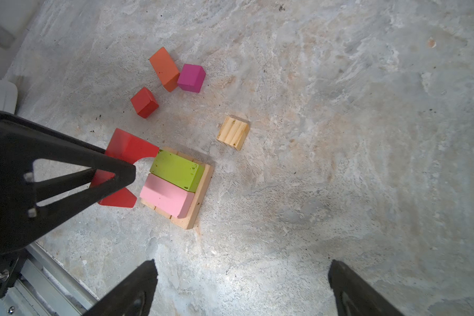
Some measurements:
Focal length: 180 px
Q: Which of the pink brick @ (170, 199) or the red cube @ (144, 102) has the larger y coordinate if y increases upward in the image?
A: the red cube
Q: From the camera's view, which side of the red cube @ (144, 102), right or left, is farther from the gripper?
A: left
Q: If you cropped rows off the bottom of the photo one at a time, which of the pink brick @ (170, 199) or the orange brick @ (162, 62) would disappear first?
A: the pink brick
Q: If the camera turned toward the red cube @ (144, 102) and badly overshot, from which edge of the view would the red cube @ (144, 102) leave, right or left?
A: right
